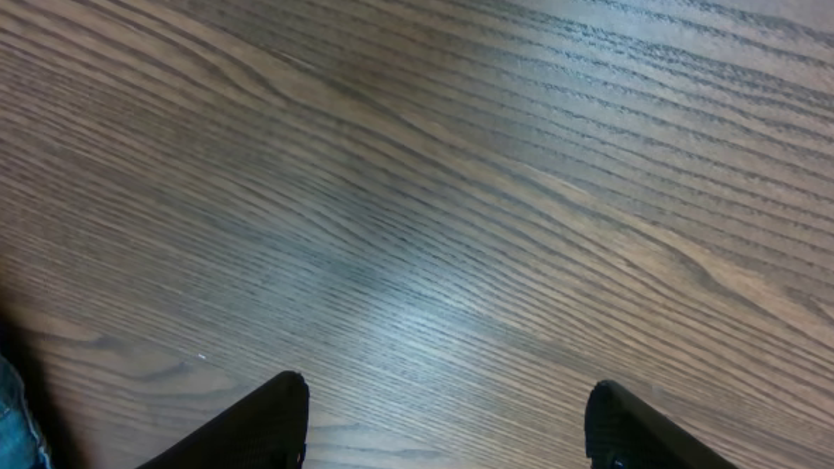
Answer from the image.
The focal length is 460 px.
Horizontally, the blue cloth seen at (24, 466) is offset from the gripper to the left.
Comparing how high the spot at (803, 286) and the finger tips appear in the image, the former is higher.
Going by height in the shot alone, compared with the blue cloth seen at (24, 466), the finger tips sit higher.
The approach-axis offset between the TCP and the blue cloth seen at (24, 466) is 8 centimetres.
